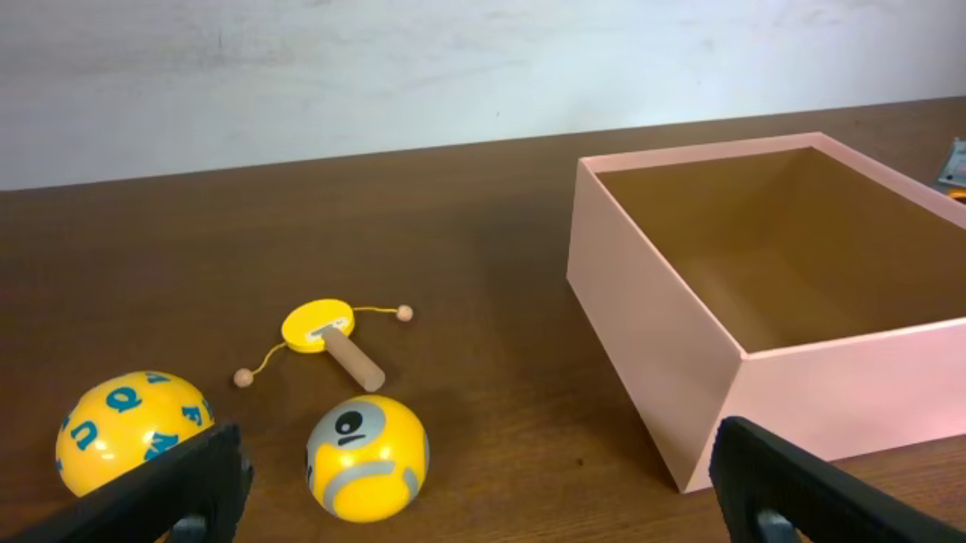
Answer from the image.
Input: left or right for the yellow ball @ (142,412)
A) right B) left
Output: B
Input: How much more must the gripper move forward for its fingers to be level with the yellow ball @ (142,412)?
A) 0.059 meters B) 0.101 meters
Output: B
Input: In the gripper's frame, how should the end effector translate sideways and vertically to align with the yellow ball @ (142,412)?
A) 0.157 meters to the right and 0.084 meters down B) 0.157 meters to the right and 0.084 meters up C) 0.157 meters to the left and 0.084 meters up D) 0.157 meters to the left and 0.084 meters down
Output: D
